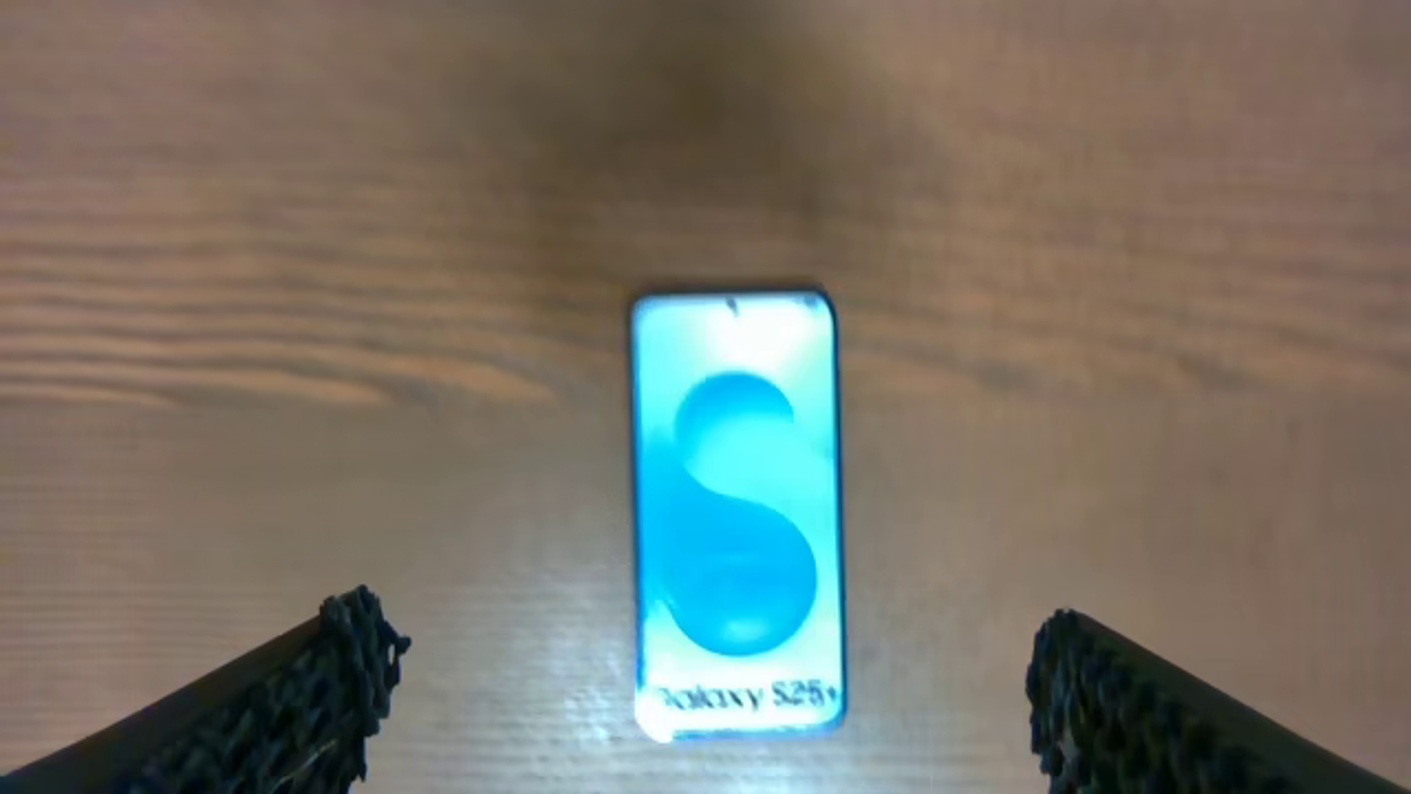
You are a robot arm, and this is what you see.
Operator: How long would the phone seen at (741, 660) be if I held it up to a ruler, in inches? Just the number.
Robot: 6.3
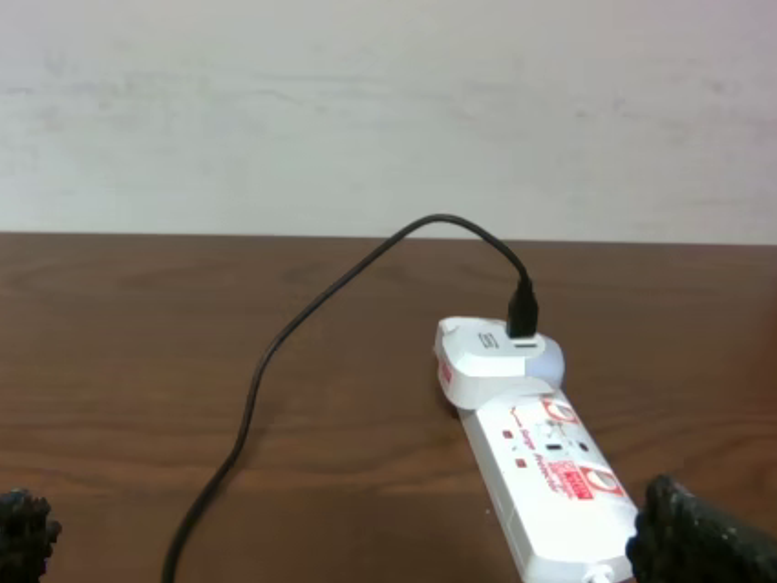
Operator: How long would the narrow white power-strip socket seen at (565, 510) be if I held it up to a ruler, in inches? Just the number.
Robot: 5.8
